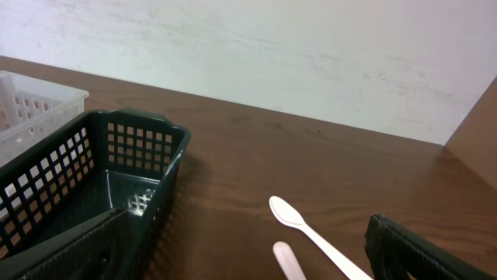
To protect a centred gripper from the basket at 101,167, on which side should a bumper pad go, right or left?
left

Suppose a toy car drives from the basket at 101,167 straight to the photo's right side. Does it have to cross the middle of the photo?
yes

